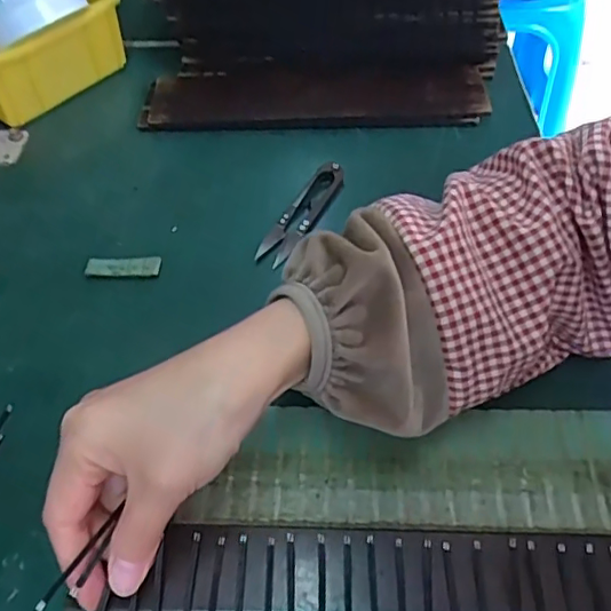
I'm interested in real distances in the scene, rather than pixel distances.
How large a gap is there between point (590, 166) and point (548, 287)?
6.6 cm

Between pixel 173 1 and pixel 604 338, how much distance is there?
1.310 feet

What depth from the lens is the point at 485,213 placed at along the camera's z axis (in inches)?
12.46

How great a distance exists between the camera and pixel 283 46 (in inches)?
20.47

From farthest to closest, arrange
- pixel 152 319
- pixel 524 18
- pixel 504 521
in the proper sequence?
pixel 524 18
pixel 152 319
pixel 504 521

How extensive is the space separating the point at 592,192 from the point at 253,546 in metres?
0.24

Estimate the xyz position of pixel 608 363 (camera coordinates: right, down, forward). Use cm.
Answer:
(17.0, 3.2, 35.9)

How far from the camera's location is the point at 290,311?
0.948 feet

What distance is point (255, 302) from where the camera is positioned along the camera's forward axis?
0.41m

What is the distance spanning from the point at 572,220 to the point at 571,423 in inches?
4.18

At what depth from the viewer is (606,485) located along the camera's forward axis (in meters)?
0.31

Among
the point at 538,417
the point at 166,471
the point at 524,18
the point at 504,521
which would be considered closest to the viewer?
the point at 166,471

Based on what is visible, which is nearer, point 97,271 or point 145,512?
point 145,512

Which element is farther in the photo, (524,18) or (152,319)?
(524,18)

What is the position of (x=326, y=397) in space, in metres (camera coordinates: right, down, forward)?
(0.010, 0.042, 0.293)

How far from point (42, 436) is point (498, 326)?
24.5 cm

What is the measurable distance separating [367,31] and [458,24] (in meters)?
0.07

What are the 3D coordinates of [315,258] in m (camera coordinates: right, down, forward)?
(0.005, -0.022, 0.301)

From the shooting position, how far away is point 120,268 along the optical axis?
41.2 cm

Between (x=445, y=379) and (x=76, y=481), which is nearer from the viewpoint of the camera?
(x=76, y=481)

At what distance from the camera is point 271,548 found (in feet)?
0.97

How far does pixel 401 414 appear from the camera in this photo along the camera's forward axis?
0.936 ft

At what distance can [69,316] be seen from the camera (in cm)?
39.3
